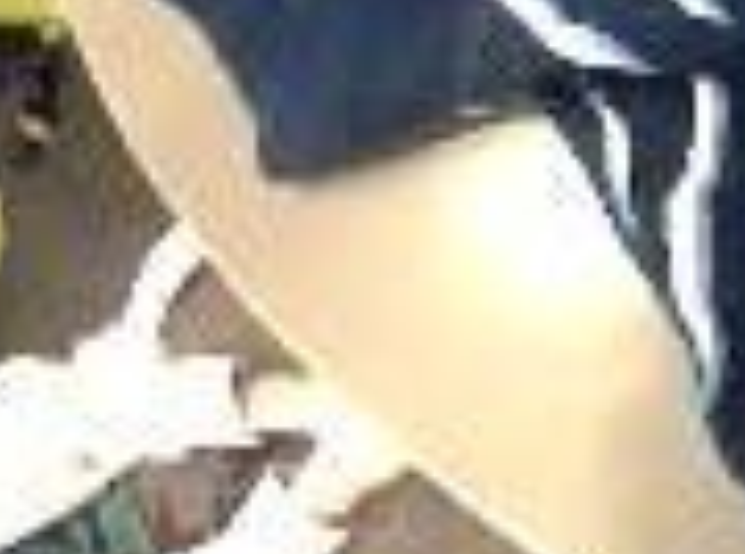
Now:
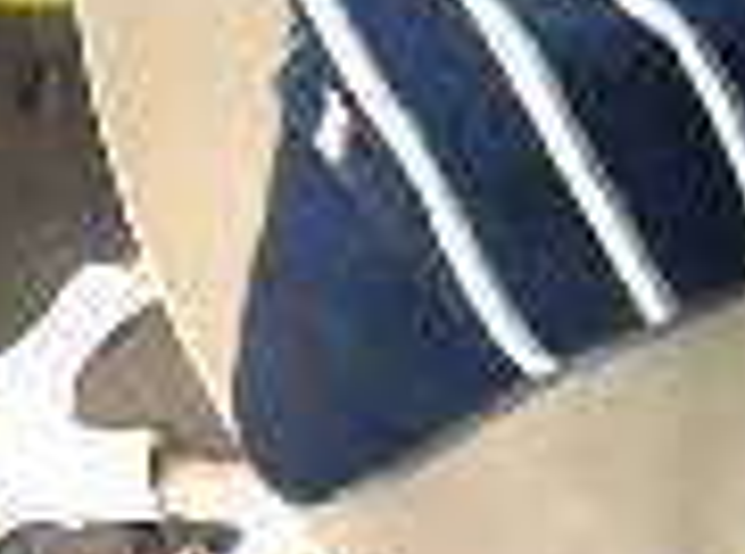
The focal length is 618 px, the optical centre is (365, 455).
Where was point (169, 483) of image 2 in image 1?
[251, 404]
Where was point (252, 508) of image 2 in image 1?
[323, 413]
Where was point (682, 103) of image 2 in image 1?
out of view
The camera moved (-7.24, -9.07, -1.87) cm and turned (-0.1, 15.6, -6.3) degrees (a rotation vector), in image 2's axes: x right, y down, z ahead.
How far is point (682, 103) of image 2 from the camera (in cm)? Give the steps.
Same point in image 1: out of view, so can't triangulate
Estimated depth: about 9.4 cm
